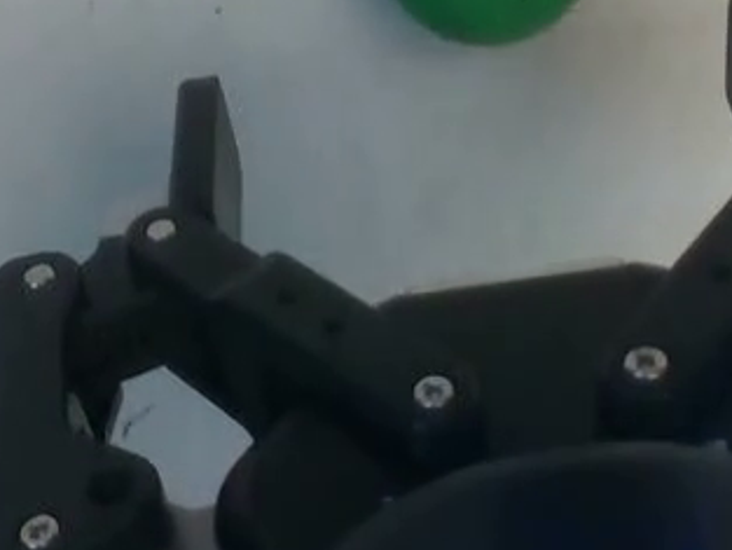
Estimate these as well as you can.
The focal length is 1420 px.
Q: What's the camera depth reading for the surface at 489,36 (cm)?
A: 27 cm.
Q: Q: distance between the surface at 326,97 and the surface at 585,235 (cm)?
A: 8 cm.
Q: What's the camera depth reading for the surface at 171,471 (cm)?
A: 41 cm.
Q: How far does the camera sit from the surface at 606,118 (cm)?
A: 33 cm.
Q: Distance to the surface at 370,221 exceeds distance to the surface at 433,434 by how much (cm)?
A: 21 cm.
